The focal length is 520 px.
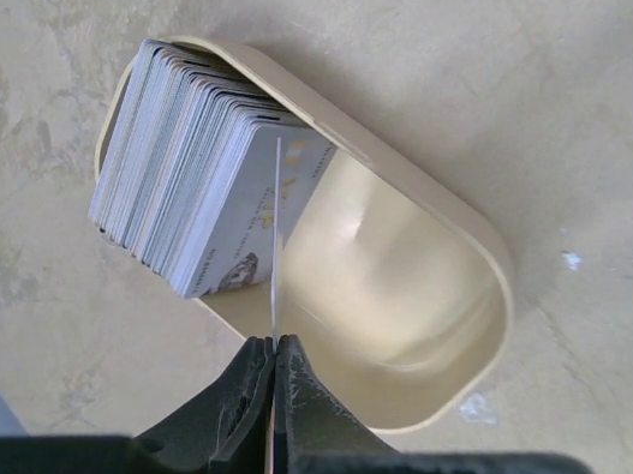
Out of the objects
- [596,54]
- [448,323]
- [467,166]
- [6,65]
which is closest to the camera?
[596,54]

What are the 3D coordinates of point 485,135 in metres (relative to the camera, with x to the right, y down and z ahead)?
(0.067, -0.040, 0.209)

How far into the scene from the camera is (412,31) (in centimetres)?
20.9

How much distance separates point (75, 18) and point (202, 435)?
0.26 m

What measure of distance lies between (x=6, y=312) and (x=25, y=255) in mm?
59

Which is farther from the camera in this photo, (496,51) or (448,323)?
(448,323)

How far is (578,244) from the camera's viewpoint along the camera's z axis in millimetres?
207

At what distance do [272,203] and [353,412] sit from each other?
0.10 m

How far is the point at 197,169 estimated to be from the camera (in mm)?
198

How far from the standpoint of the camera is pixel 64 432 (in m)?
0.38

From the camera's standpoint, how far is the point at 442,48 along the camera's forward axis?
206 mm

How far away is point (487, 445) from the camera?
0.809ft

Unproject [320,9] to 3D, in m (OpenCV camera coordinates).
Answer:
(0.001, -0.095, 0.220)

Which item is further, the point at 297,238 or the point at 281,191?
the point at 297,238

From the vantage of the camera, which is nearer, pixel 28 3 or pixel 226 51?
pixel 226 51

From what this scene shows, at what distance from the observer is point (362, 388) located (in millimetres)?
238

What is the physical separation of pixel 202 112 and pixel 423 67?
0.09 meters

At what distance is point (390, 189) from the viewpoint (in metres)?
0.23

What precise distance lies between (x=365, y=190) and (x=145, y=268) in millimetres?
144

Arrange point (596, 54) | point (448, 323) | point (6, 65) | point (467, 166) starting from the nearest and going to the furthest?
point (596, 54) < point (467, 166) < point (448, 323) < point (6, 65)

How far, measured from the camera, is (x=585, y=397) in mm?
222

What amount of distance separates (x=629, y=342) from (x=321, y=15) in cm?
18.5

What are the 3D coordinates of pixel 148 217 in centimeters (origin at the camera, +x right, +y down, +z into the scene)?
(-7.0, -0.8, 21.4)
